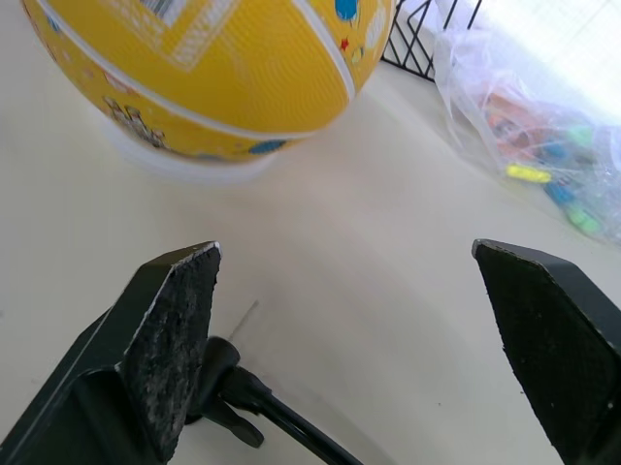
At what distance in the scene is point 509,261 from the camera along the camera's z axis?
0.09m

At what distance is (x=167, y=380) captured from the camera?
0.07 meters

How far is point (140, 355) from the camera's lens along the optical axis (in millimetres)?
60

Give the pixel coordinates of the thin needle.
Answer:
[243,316]

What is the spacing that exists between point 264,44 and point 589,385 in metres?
0.13

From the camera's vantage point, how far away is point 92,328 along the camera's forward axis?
6.1 centimetres

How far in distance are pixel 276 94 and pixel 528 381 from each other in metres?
0.12

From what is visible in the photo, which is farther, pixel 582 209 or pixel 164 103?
pixel 582 209

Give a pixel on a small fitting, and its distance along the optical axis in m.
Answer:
(222, 370), 0.146 m

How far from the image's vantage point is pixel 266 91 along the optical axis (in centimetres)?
14.6

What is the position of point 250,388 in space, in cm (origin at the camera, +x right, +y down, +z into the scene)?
(-2.2, 6.1, 14.6)

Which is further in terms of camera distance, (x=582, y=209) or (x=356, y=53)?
(x=582, y=209)

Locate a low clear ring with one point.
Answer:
(184,160)

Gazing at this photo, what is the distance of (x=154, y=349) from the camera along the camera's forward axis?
64mm

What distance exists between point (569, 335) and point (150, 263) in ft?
0.26

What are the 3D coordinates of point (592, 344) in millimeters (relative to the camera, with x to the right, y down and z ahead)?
(45, 18, 60)

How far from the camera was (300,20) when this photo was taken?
0.425 feet

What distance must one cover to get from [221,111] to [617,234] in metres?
0.42

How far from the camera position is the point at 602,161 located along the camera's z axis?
414 mm

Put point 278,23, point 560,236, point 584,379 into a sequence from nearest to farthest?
point 584,379 < point 278,23 < point 560,236
